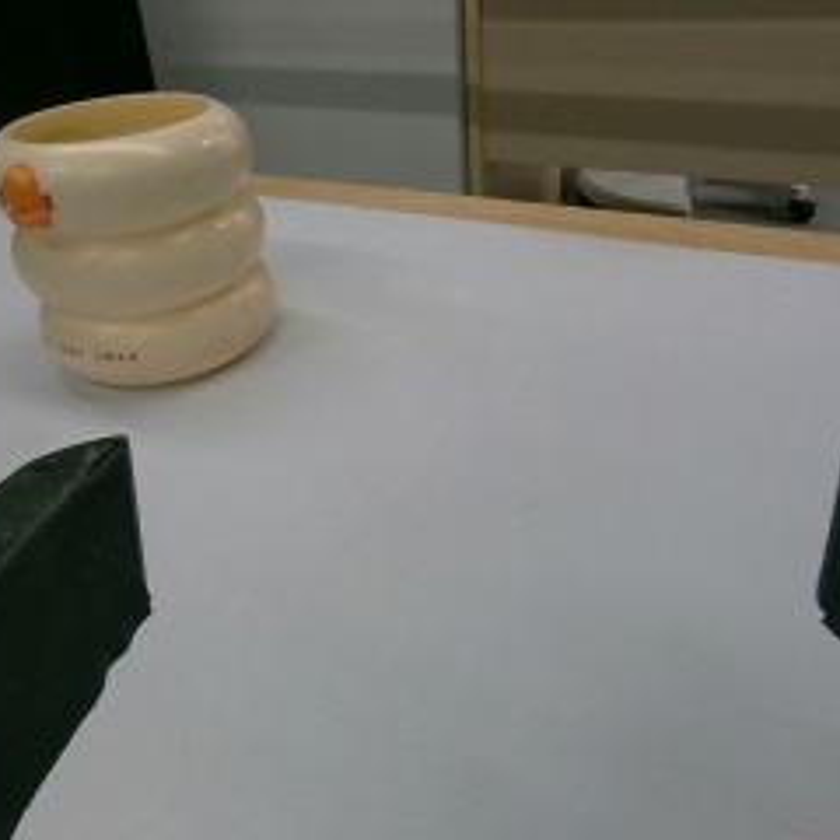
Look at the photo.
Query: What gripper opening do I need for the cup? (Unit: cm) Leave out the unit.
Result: 9.7
